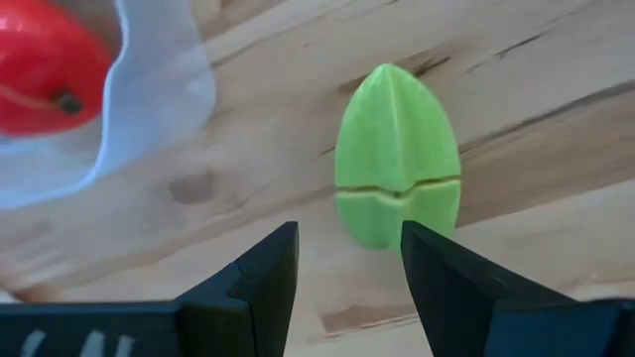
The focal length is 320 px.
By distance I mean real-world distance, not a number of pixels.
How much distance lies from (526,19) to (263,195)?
146 mm

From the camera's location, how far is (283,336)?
8.4 centimetres

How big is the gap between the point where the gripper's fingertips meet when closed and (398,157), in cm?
3.6

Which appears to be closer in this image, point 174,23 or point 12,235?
point 174,23

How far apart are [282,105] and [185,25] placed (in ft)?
0.199

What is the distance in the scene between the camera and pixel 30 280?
22.1cm

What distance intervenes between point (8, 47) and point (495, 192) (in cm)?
21.7

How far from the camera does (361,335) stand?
19.2cm

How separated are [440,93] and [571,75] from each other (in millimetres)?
55

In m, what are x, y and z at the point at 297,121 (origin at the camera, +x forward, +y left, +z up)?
(0.161, 0.012, 0.030)

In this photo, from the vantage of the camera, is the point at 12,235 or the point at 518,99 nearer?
the point at 518,99

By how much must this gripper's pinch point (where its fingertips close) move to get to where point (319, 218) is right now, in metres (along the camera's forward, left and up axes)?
(0.065, 0.011, -0.002)

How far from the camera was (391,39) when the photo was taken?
0.472 ft

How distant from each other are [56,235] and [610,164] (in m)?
0.312

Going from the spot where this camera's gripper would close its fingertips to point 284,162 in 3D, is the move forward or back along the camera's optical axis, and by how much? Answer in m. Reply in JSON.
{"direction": "forward", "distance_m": 0.059}

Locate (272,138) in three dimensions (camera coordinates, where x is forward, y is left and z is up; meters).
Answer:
(0.165, 0.025, 0.022)

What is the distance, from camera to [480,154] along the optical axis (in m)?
0.152

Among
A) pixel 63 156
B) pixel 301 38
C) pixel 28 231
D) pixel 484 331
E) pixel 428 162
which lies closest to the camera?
pixel 484 331

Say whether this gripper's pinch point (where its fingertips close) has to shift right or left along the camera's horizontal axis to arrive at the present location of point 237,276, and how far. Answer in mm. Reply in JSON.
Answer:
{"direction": "left", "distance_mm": 28}

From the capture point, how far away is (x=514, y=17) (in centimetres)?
13.4

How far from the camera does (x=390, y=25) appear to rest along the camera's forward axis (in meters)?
0.142

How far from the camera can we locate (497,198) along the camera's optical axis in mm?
157

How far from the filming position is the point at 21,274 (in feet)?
0.723

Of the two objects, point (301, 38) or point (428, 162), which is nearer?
point (428, 162)

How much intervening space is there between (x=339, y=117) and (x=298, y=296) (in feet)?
0.351

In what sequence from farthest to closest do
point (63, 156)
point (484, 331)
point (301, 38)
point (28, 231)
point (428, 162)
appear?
1. point (28, 231)
2. point (63, 156)
3. point (301, 38)
4. point (428, 162)
5. point (484, 331)

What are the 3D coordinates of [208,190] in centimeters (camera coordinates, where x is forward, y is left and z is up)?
(17.9, 6.3, -0.6)
